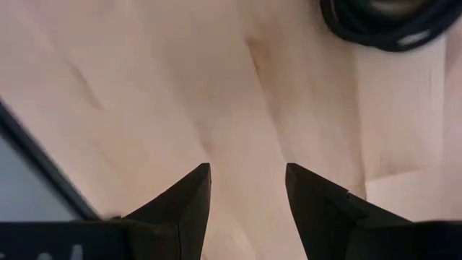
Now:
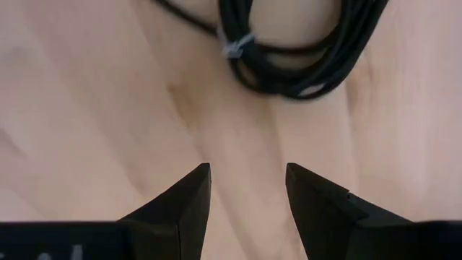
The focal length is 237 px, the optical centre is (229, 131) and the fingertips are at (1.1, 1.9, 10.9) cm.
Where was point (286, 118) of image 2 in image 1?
[373, 72]
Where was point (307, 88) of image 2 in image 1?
[407, 35]
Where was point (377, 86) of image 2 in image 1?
out of view
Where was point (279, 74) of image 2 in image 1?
[375, 17]
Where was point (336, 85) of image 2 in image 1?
[442, 31]
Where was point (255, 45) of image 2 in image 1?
out of view
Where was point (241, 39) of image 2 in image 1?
out of view
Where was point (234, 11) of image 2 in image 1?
out of view
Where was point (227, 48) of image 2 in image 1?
out of view
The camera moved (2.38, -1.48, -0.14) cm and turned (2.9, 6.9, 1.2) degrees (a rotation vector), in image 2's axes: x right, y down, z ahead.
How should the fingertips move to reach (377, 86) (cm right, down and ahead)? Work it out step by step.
Same point in image 1: out of view, so can't triangulate
Depth: about 13.3 cm
Right of the camera = (x - centre x) * depth / focal length = (377 - 229) * 13.3 / 237 = 8.3 cm
Down from the camera = (y - centre y) * depth / focal length = (86 - 131) * 13.3 / 237 = -2.5 cm
Offset = (right, down, depth) - fingertips = (8.3, -2.5, 13.3) - (1.1, 1.9, 10.9) = (7.2, -4.4, 2.4) cm
Between the fingers? no
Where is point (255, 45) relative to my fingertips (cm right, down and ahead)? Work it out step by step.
Same point in image 1: out of view, so can't triangulate
Depth: about 10.9 cm
Right of the camera = (x - centre x) * depth / focal length = (255 - 229) * 10.9 / 237 = 1.2 cm
Down from the camera = (y - centre y) * depth / focal length = (45 - 131) * 10.9 / 237 = -4.0 cm
Offset = (right, down, depth) - fingertips = (1.2, -4.0, 10.9) - (1.1, 1.9, 10.9) = (0.1, -5.9, 0.0) cm
Between the fingers? no
